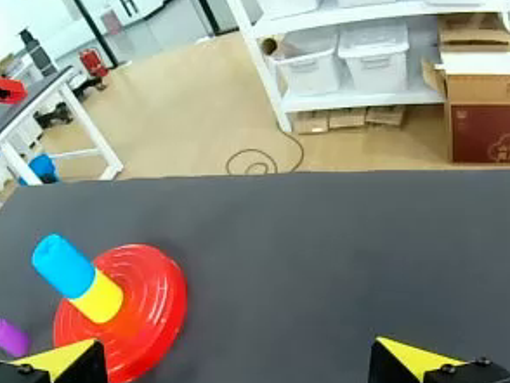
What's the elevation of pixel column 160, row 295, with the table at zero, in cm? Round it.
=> 2
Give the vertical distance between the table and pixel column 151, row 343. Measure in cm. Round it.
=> 2
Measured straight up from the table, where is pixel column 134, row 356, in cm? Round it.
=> 2
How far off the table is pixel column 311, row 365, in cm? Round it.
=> 0
